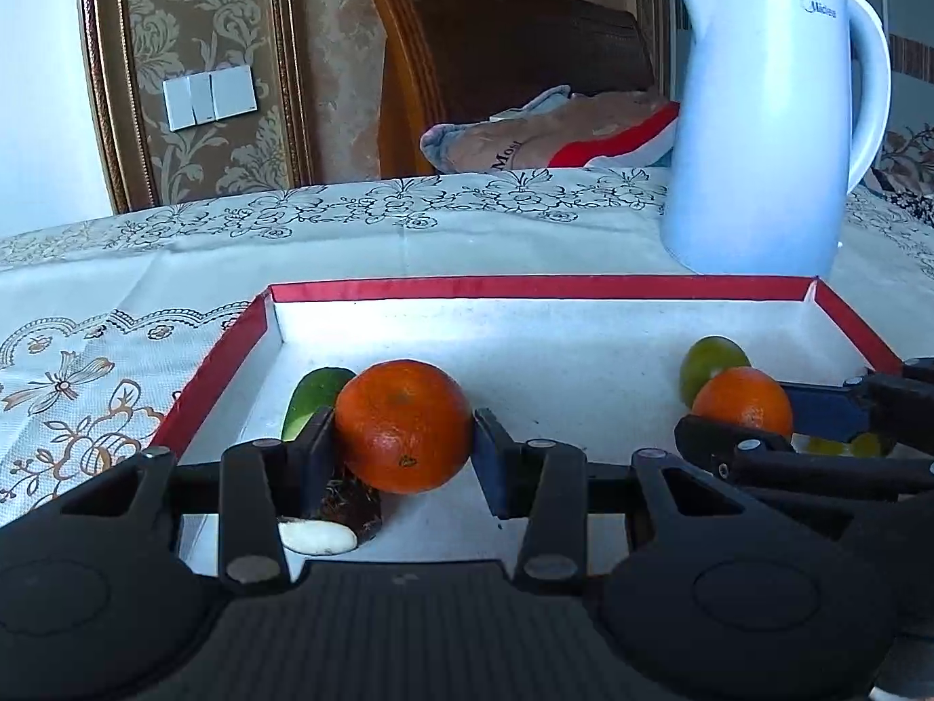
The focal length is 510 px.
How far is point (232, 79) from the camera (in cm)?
82.6
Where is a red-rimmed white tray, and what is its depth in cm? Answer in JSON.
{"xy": [576, 359], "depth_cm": 23.7}
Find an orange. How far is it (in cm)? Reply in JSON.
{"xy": [402, 420], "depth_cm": 13.7}
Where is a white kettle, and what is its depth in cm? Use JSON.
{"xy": [768, 157], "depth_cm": 25.8}
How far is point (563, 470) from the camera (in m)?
0.088
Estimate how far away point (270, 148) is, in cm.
93.7
